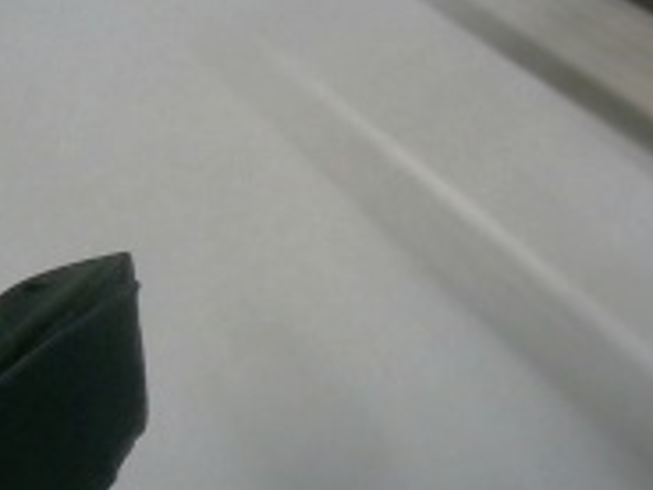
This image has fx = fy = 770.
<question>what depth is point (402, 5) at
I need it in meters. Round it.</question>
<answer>0.25 m.</answer>
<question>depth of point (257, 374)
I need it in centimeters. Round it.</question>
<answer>17 cm.</answer>
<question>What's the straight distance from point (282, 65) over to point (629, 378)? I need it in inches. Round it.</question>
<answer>5 in.</answer>
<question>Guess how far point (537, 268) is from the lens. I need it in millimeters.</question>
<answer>176 mm.</answer>
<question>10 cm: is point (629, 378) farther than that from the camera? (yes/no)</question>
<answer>Yes.</answer>
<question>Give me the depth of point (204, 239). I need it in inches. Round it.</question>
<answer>8 in.</answer>
